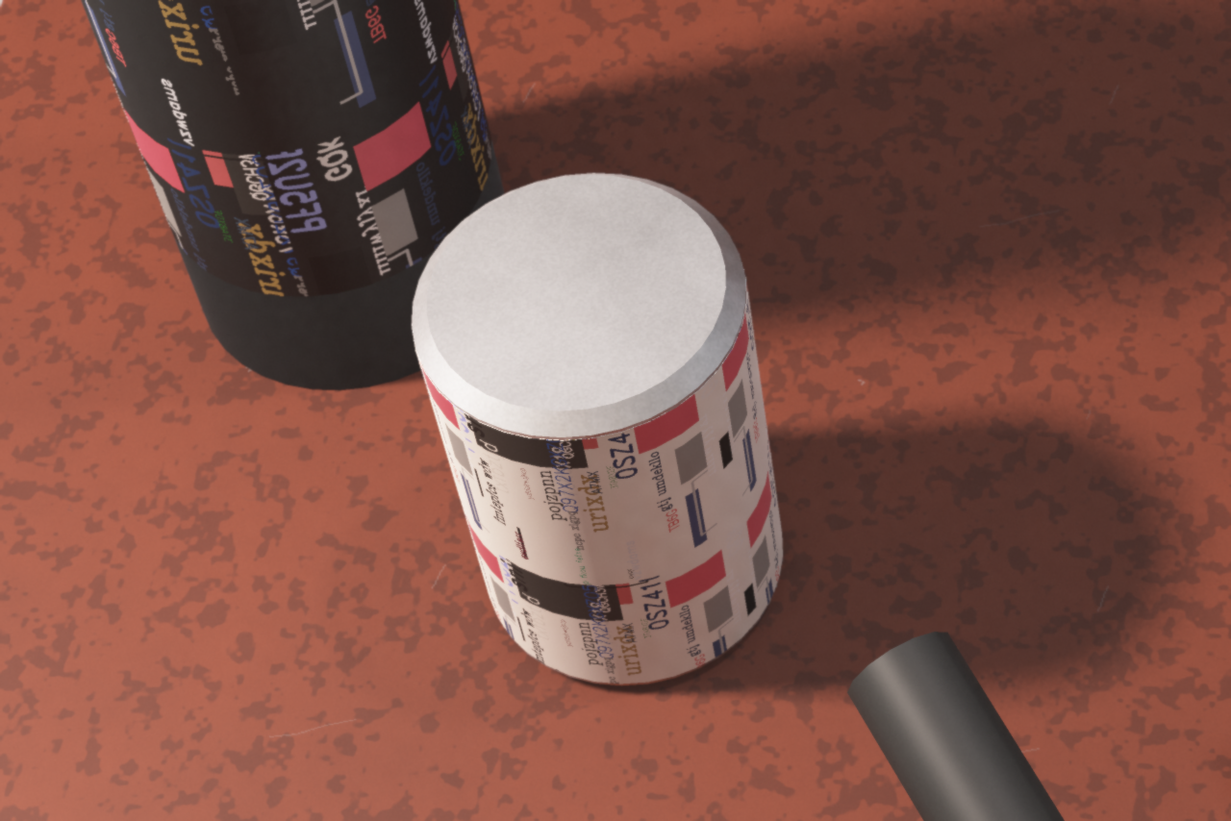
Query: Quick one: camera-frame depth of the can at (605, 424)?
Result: About 23 inches.
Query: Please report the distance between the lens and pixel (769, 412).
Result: About 28 inches.
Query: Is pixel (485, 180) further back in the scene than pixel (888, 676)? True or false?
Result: True.
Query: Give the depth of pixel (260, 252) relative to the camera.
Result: About 28 inches.
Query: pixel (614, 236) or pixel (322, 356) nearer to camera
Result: Pixel (614, 236).
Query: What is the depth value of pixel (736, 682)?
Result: About 27 inches.
